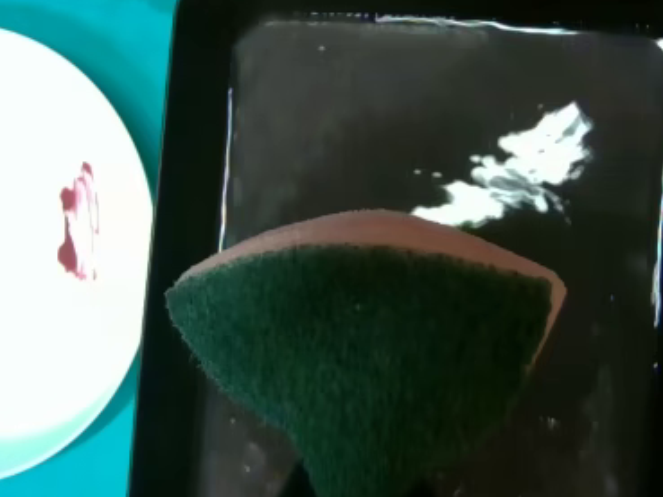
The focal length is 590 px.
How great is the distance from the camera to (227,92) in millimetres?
240

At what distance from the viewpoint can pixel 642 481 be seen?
208mm

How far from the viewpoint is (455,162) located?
224 millimetres

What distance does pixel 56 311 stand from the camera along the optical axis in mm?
252

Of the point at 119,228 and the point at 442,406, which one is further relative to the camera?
the point at 119,228

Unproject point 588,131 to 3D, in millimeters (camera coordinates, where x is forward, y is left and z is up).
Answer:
(214, -96, 44)

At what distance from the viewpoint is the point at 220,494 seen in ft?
0.785

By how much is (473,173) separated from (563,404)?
0.094 m

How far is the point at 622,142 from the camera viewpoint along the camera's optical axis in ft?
0.695

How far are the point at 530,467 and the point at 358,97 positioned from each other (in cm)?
15.7

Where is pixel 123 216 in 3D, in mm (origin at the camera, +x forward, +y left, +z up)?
(246, 86, 13)

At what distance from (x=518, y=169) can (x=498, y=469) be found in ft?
0.376

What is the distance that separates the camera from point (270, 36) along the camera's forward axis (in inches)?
9.39

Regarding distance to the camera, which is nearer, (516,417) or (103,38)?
(516,417)

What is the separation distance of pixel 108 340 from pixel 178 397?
0.146 ft

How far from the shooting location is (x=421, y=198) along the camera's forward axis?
22.5 cm

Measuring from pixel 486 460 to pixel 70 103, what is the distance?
0.728ft

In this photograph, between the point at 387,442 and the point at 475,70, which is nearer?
the point at 387,442

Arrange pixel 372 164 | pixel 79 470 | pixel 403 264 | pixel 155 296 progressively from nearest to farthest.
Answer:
pixel 403 264, pixel 155 296, pixel 372 164, pixel 79 470

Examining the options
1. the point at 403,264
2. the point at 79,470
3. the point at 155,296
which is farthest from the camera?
the point at 79,470

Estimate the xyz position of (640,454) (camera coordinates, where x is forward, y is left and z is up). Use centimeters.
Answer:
(20.9, -11.4, -7.6)

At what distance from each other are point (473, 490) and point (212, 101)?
182mm

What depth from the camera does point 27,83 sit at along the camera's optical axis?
250 millimetres
